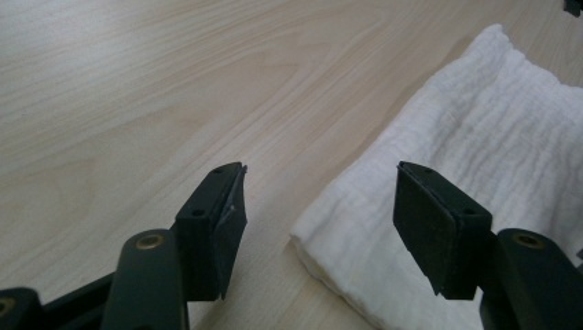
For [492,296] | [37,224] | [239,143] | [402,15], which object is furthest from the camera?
[402,15]

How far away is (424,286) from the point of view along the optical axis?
14.0 centimetres

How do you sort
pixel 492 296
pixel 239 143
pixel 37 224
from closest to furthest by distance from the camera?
pixel 492 296 < pixel 37 224 < pixel 239 143

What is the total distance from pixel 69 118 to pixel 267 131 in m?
0.098

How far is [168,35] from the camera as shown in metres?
0.190

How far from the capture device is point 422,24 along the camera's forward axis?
0.906ft

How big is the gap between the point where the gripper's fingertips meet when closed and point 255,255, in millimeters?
46

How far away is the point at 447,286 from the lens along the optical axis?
7.4 cm

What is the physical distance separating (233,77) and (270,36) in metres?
0.053

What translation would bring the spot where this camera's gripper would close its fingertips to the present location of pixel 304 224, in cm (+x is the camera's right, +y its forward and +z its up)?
(-0.4, 1.3, -1.8)

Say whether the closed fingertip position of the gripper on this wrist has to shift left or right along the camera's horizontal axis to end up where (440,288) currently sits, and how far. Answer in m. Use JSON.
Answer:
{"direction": "right", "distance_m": 0.028}

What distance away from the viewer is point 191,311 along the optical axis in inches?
4.55

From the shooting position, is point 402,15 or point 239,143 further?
point 402,15

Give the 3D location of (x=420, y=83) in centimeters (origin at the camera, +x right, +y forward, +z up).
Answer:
(9.8, 22.7, 6.3)

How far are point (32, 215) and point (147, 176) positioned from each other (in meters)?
0.045

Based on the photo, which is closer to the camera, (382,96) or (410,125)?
(410,125)

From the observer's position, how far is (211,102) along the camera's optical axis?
17.0 centimetres

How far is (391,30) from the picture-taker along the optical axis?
0.257 metres

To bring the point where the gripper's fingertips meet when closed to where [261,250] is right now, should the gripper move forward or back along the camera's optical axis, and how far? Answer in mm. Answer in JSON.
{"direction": "forward", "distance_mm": 21}

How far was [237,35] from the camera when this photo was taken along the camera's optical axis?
0.205 m

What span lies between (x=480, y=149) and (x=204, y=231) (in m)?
0.192

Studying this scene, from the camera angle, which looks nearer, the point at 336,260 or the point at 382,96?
the point at 336,260

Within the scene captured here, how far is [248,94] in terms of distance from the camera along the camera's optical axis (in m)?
0.180

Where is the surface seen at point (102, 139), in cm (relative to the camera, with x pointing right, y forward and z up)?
(-9.1, 14.3, 1.2)

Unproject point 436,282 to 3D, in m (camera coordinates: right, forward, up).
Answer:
(0.038, 0.078, -0.031)

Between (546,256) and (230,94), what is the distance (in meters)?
0.158

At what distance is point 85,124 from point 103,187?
0.122 feet
